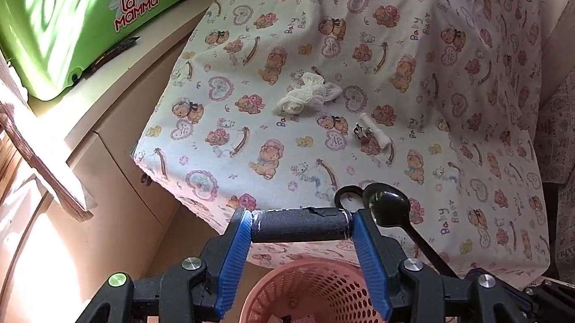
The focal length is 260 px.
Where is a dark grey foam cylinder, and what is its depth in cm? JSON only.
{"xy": [299, 226], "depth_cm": 12.5}
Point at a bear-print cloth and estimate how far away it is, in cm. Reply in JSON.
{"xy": [428, 55], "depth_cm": 28.6}
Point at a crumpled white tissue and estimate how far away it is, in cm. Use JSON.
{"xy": [308, 94], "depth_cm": 29.5}
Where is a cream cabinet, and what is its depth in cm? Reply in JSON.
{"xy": [103, 101], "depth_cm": 25.6}
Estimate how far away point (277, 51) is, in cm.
30.7
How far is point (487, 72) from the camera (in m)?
0.289
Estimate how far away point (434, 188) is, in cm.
27.0
